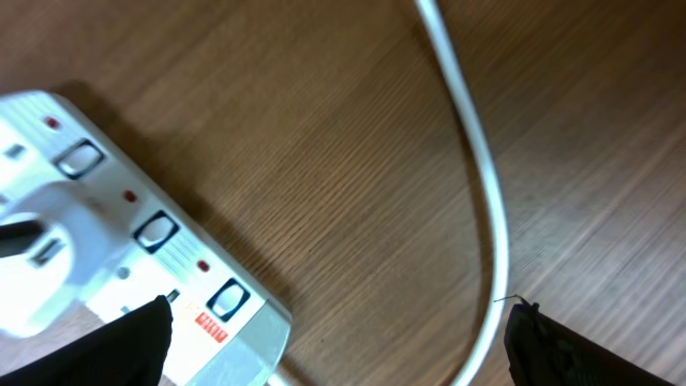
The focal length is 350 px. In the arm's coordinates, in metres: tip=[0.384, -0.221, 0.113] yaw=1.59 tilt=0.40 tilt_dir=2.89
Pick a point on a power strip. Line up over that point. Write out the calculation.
Power strip: pixel (232, 320)
Where the gripper would land: (317, 240)
Gap right in the picture ≈ -0.048 m
Gap up in the picture ≈ -0.040 m
Picture right, in the arm's axes = (cos(yaw), sin(yaw)) = (cos(1.59), sin(1.59)) = (-0.019, 1.000)
Picture up, in the arm's axes = (-sin(yaw), cos(yaw)) = (-1.000, -0.019)
Move = gap right × picture right + gap up × picture up = -0.048 × (-0.019, 1.000) + (-0.040) × (-1.000, -0.019) = (0.041, -0.047) m
Target = tip + move = (0.384, -0.221) + (0.041, -0.047) = (0.425, -0.268) m
Distance to move = √(0.041² + (-0.047)²) = 0.062 m
Lined up to begin with (within 0.02 m)? 0.062 ≥ 0.02, so no
